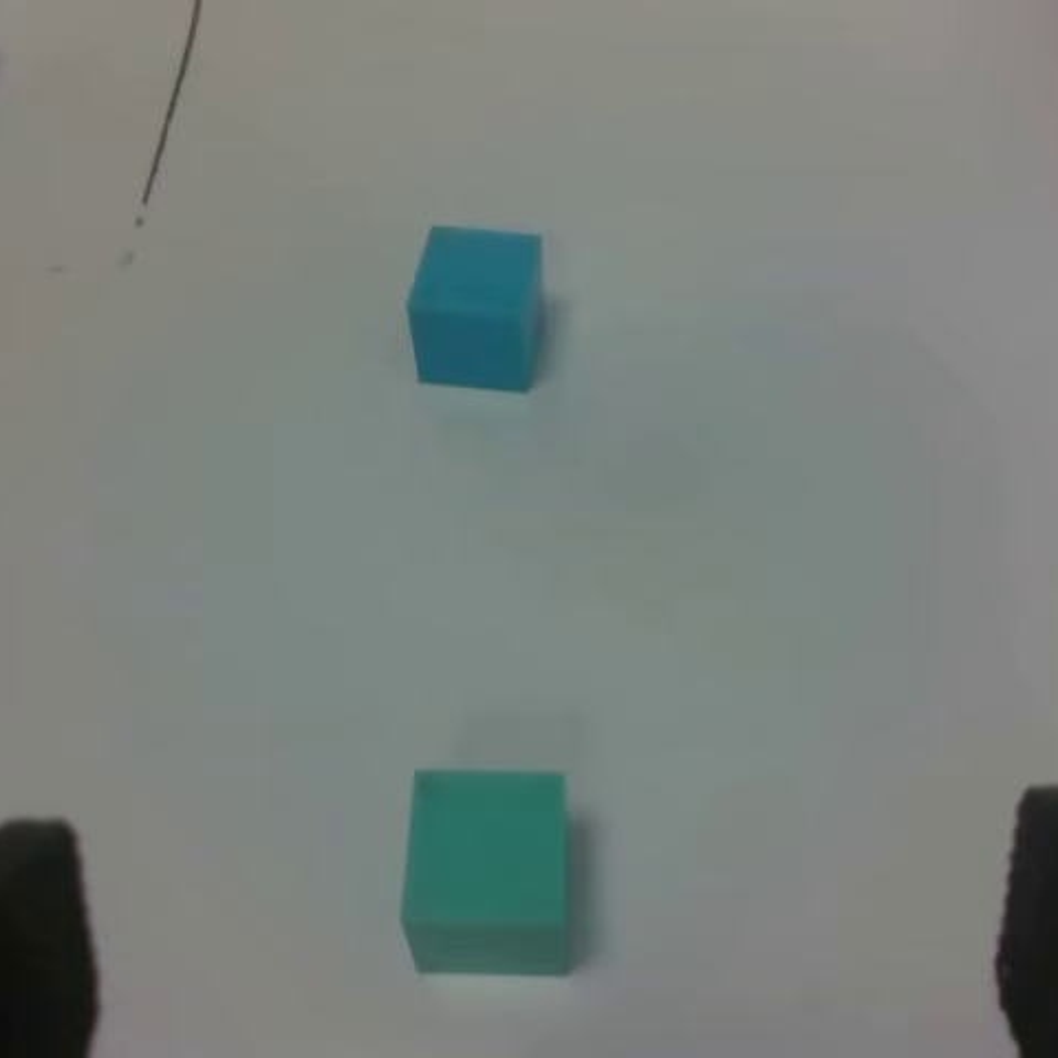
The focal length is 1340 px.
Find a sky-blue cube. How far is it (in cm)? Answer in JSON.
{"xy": [479, 305], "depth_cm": 42.6}
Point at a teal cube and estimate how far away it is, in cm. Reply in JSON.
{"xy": [486, 871], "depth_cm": 31.3}
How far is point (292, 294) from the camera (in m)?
0.485
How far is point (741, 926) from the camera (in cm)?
34.1
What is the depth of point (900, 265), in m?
0.494
